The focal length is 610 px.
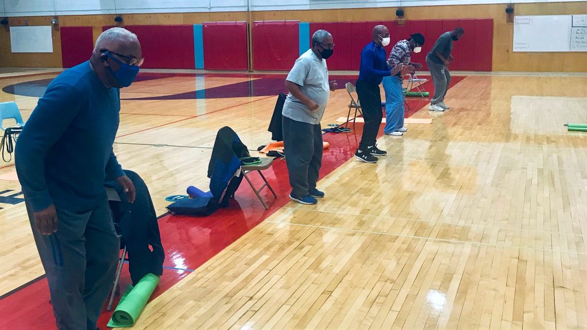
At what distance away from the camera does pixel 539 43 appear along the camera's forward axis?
21.9 m

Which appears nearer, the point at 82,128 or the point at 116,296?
the point at 82,128

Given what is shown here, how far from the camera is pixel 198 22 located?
26375 millimetres

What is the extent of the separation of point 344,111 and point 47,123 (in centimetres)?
1146

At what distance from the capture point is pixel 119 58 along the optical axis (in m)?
3.18

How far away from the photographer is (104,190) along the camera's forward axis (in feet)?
11.0

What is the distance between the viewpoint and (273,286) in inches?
177

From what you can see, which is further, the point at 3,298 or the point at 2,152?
the point at 2,152

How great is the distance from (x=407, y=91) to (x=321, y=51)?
35.1 feet

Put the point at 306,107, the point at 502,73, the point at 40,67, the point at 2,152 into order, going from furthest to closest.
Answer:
1. the point at 40,67
2. the point at 502,73
3. the point at 2,152
4. the point at 306,107

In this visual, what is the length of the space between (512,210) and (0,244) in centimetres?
491

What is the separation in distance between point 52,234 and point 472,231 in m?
3.83

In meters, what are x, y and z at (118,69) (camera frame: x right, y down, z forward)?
(-0.91, -0.50, 3.18)

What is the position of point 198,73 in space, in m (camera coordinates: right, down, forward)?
(-4.08, -3.93, 26.42)

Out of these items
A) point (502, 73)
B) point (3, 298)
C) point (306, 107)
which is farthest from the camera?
point (502, 73)

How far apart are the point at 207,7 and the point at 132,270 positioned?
23.2m

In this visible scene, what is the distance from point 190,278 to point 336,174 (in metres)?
3.71

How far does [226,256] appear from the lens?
16.8ft

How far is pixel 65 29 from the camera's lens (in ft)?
93.7

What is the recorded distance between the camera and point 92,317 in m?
3.48

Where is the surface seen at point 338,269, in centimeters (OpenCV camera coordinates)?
(35, 82, 479)

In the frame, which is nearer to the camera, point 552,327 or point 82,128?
point 82,128

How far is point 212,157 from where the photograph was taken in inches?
252
